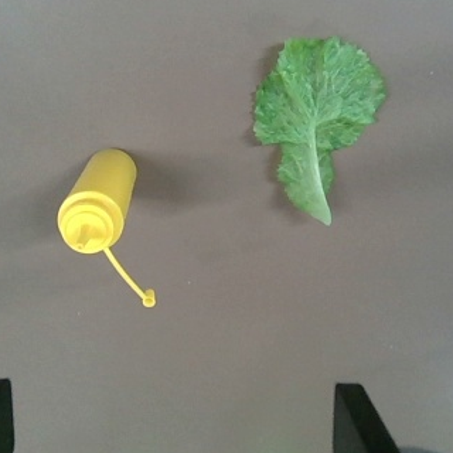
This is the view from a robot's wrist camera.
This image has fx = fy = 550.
### Slicing the image top to bottom at a point between the lettuce leaf located at (322, 94) and the yellow bottle located at (92, 211), would the yellow bottle located at (92, 211) be in the right or left half?
left

### To line the yellow bottle located at (92, 211) up horizontally with the lettuce leaf located at (322, 94) in the image, which way should it slide, left or right?
right

### Working up from the photo's lower edge, would the yellow bottle located at (92, 211) be met sooner than the lettuce leaf located at (322, 94)?
yes

### If the screen darkens row by row starting at the top, which of the lettuce leaf located at (322, 94) or the yellow bottle located at (92, 211) goes dark first?
the lettuce leaf

